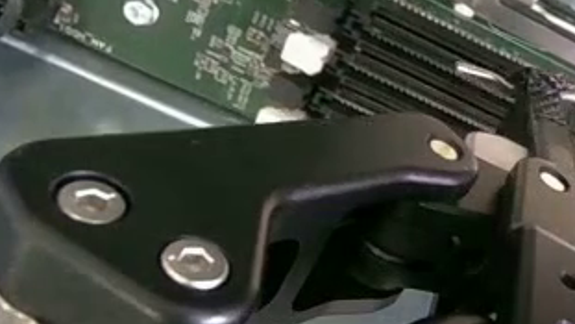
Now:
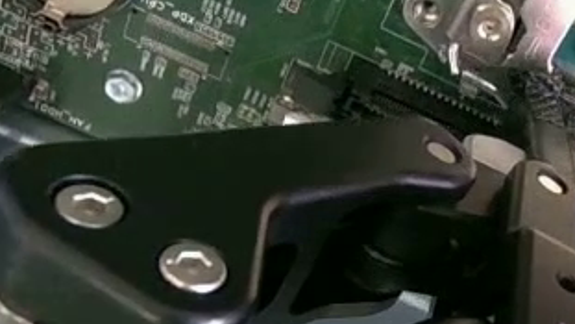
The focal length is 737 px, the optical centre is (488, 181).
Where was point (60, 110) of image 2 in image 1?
[83, 32]
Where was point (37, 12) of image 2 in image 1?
out of view
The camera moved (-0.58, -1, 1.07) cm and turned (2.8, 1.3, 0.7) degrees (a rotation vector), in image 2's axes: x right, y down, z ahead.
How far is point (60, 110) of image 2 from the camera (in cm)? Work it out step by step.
Match in image 1: (83, 32)
Lens distortion: too large to triangulate
Depth ≈ 16.4 cm
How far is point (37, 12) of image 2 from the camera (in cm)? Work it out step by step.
Match in image 1: out of view, so can't triangulate
Depth ≈ 14.3 cm
